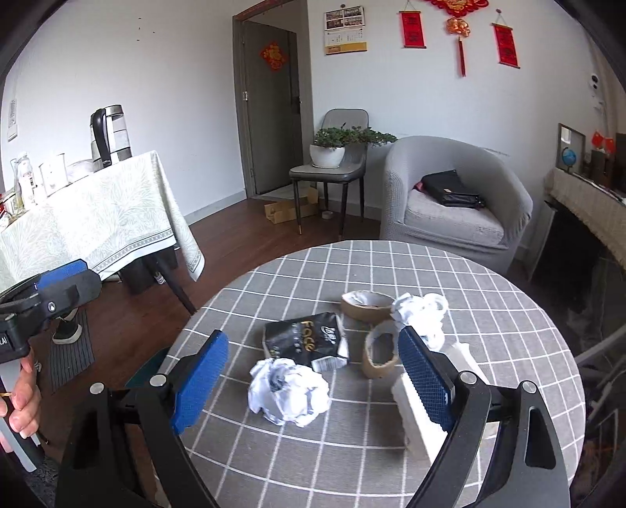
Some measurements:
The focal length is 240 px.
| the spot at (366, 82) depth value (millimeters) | 1251 |
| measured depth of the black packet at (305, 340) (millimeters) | 215 |
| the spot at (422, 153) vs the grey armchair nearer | grey armchair |
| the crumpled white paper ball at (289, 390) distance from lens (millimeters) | 148 |
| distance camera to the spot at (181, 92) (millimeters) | 1391 |
